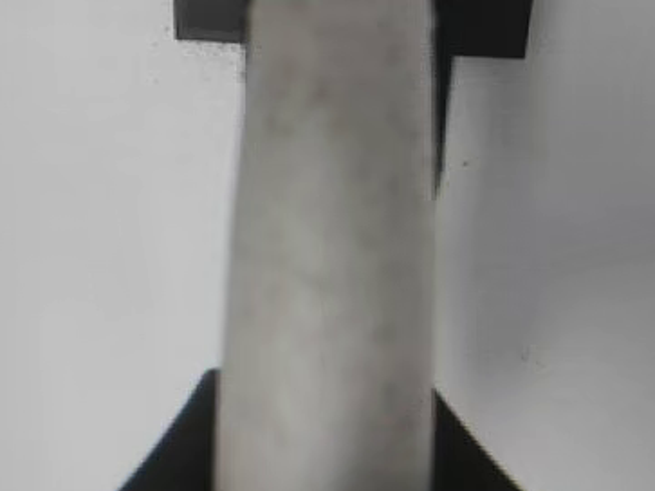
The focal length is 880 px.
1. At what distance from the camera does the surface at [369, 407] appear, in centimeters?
7.3 cm
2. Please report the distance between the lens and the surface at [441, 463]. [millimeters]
91 mm
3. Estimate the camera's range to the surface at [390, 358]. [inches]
2.9 in
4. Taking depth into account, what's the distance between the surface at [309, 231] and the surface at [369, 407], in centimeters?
1.5 cm
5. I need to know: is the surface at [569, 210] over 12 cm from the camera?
Yep
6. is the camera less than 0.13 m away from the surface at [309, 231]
Yep
